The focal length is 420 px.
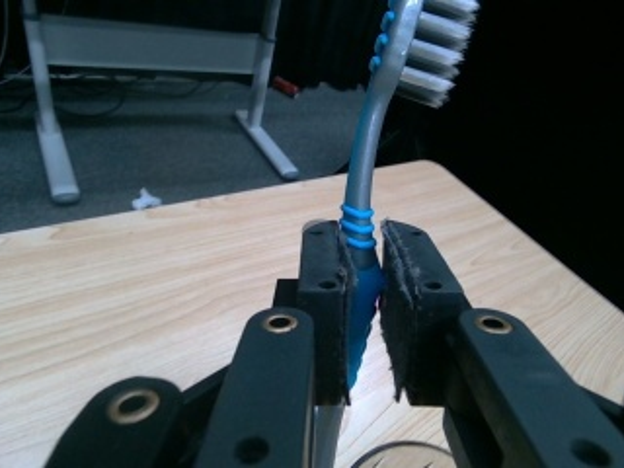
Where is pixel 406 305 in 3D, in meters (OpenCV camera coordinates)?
(0.018, 0.014, 0.081)

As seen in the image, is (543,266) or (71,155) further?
(71,155)

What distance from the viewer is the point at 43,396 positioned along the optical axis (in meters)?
0.244

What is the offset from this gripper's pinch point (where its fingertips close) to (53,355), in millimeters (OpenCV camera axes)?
(-173, 69, 150)

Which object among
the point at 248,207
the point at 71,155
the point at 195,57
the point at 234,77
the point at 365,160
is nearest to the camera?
the point at 365,160

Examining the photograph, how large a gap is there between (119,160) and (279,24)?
1.048 meters

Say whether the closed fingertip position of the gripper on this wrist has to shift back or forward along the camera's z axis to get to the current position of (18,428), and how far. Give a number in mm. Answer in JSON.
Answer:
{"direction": "forward", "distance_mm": 117}

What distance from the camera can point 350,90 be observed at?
94.41 inches

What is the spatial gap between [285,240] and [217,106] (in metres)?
1.626

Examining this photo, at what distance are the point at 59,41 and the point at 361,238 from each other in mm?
1505

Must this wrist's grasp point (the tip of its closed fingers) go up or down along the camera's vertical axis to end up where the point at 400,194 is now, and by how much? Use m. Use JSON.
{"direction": "up", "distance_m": 0.054}

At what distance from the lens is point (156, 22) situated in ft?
4.603

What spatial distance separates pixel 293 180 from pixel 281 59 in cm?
82.8

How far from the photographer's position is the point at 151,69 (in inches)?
56.93

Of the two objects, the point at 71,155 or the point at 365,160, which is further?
the point at 71,155

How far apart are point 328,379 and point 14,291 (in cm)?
29.1

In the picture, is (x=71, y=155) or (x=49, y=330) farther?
(x=71, y=155)

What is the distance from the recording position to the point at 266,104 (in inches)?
78.72

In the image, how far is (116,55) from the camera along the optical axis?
1.360m

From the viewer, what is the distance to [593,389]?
1.149ft

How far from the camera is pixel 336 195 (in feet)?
1.527

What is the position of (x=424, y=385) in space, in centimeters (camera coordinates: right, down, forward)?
(2.1, 2.9, 8.0)

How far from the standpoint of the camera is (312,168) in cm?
168.8

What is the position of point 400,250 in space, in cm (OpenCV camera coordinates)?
(2.0, 0.4, 9.3)

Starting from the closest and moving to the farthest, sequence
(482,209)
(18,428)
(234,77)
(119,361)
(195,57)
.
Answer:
(18,428), (119,361), (482,209), (195,57), (234,77)

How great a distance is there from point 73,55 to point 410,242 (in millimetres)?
1528

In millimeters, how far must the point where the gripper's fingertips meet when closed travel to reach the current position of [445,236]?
371
